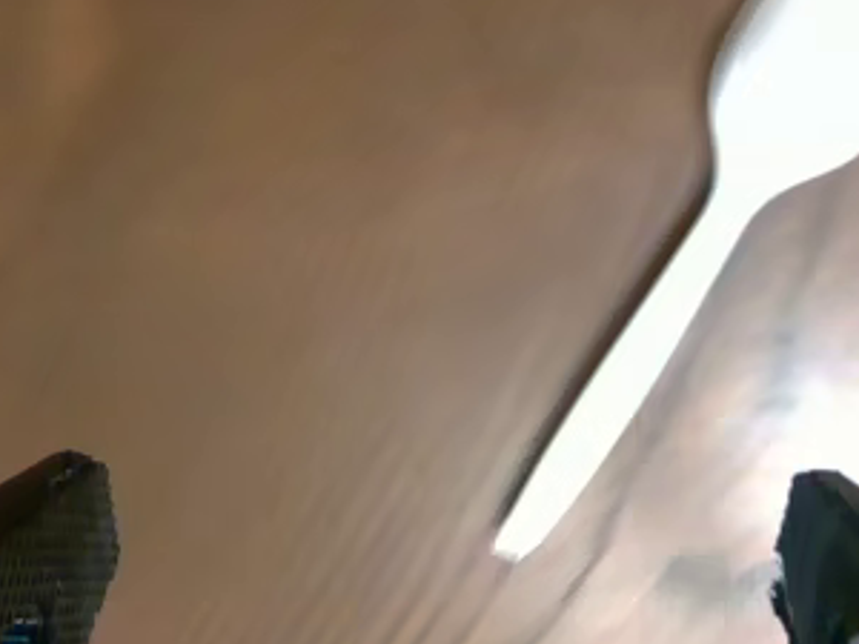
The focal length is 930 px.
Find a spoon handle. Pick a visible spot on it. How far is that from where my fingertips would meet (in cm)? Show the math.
Where the fingertips would meet: at (439, 537), depth ≈ 9.5 cm
Spoon handle: at (617, 387), depth ≈ 21.3 cm
Forward = object depth - fingertip depth = 21.3 - 9.5 = 11.8 cm
Right of the fingertips ≈ 4.1 cm
Down from the fingertips ≈ 0.9 cm
Straight-line distance = sqrt(forward^2 + right^2 + down^2) = sqrt(11.8^2 + 4.1^2 + 0.9^2) = 12.5 cm
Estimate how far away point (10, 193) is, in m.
0.21
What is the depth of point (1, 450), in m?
0.23
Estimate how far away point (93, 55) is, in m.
0.20
